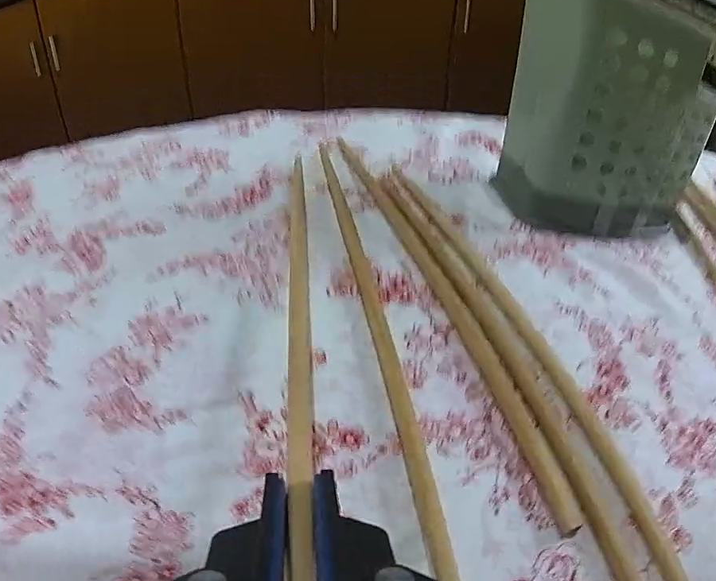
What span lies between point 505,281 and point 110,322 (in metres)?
0.182

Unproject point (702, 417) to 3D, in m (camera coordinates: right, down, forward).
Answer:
(0.159, 0.049, 0.177)

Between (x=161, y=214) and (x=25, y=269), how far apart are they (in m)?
0.081

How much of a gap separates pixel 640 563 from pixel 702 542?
35 mm

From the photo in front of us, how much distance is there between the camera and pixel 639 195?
256 millimetres

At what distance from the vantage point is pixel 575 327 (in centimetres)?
21.0

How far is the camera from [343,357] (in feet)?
0.610

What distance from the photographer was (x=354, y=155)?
0.310 meters

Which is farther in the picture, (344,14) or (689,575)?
(344,14)

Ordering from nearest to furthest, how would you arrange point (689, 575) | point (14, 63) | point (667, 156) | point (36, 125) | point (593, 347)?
point (689, 575) → point (593, 347) → point (667, 156) → point (14, 63) → point (36, 125)

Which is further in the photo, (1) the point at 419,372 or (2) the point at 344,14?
(2) the point at 344,14

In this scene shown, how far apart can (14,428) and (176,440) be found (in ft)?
0.225

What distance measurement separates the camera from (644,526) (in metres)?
0.138

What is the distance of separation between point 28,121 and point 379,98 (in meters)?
1.038

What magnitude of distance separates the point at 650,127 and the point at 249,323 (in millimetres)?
233

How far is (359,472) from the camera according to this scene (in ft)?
0.493

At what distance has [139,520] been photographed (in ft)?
0.423

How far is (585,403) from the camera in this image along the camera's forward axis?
17.6 cm

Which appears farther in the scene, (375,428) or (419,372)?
(419,372)

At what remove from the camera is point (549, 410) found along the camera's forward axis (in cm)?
17.2

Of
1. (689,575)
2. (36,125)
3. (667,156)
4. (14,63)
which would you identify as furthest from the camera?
(36,125)

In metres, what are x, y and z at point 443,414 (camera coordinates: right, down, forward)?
(0.031, 0.044, 0.170)

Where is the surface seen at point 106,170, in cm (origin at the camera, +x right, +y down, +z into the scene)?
(-16.4, -8.6, 29.1)
